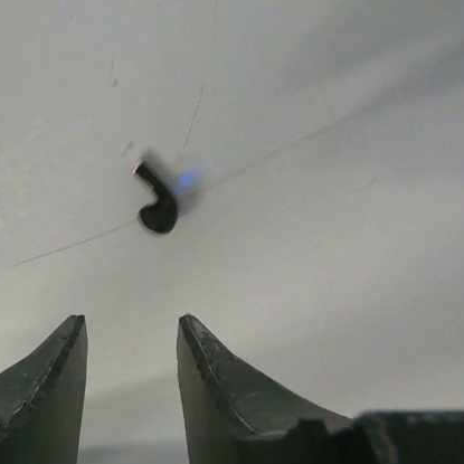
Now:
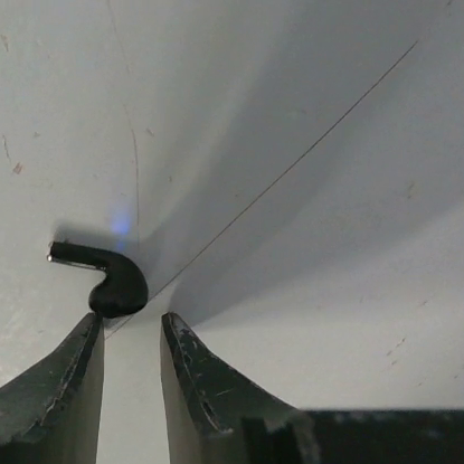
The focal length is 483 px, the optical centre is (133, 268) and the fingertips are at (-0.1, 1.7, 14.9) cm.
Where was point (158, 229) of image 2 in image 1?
[200, 161]
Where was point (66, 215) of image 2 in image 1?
[137, 128]
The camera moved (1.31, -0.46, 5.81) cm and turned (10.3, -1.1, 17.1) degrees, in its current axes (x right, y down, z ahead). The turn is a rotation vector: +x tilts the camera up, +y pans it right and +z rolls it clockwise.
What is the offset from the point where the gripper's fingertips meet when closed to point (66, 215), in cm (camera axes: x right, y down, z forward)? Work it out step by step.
Same point in image 1: (137, 128)
Lens distortion: small
With the camera's turn undone = (137, 128) rotated by (-10.3, 1.1, -17.1) degrees = (119, 221)
Disparity in x = 119 - 66 = 53 px
Pixels from centre = 119 - 133 = -14 px
Depth = (focal length * move right - pixels from centre * move ahead) / disparity = (483 * 1.31 - (-14) * 5.81) / 53 = (632.73 - (-81.34)) / 53 = 714.07 / 53 = 13.5 cm
Right of the camera = (x - centre x) * depth / focal length = (66 - 133) * 13.5 / 483 = -1.9 cm
Down from the camera = (y - centre y) * depth / focal length = (215 - 268) * 13.5 / 483 = -1.5 cm
Offset = (right, down, depth) - fingertips = (-1.9, -1.5, 13.5) - (-0.1, 1.7, 14.9) = (-1.8, -3.2, -1.4) cm
Would closing now pinch that exact spot? no
